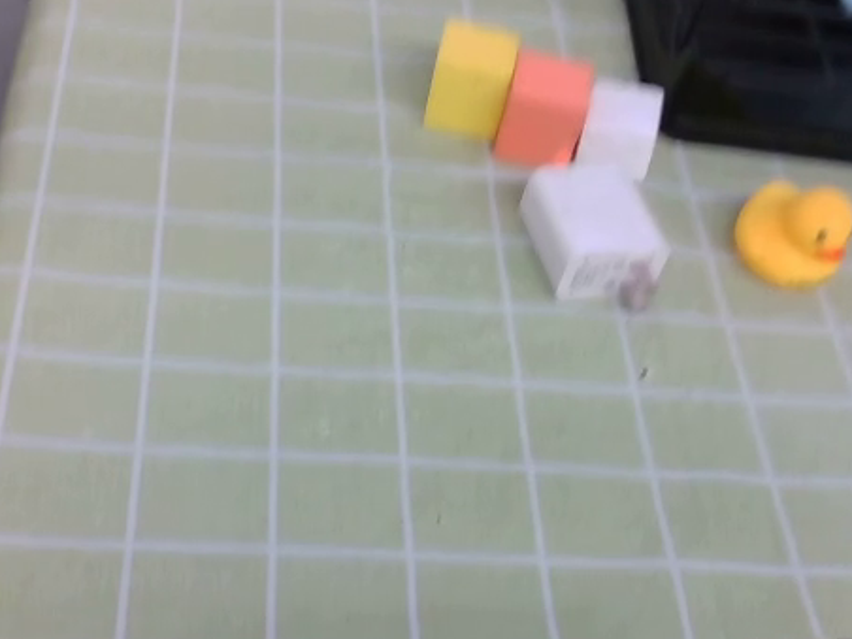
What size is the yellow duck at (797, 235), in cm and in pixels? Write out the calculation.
True size ≈ 4.8 cm
Opposite edges: (735, 228), (847, 242)
Apparent size = √((847 - 735)² + (242 - 228)²) = 113 px
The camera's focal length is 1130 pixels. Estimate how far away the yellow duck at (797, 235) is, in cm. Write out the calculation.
Depth = focal length · true size / apparent size = 1130 · 4.8 / 113 = 48.0 cm
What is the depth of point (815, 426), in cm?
46.9
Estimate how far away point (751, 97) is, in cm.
55.1
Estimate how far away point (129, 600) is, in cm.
38.0
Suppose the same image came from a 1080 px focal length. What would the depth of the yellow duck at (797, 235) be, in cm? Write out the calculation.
Depth = focal length · true size / apparent size = 1080 · 4.8 / 113 = 45.9 cm
